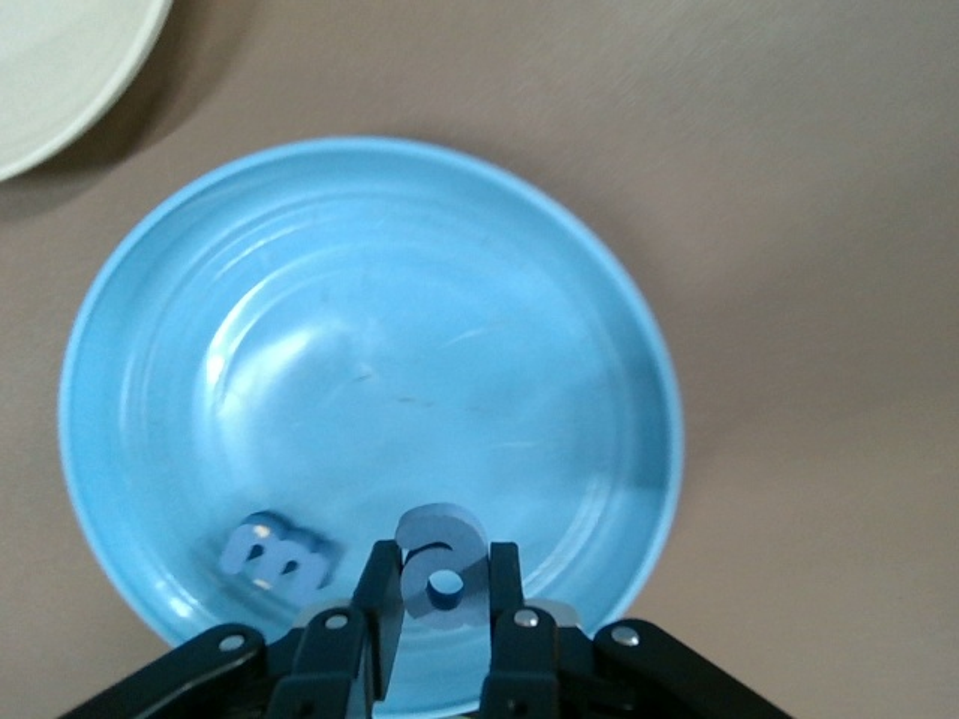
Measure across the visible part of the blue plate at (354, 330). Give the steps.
Physical span ≈ 19.2 cm
Opposite edges: (60, 396), (673, 379)
Span in the image = √((673 − 60)² + (396 − 379)²) = 613 px
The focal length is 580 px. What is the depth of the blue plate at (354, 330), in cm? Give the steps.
Depth = focal length × physical span / span in the image = 580 × 19.2 / 613 = 18.2 cm
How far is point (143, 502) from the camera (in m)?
0.205
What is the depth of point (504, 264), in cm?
19.0
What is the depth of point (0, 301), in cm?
20.2
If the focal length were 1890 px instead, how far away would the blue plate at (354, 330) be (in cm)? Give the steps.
Depth = focal length × physical span / span in the image = 1890 × 19.2 / 613 = 59.2 cm
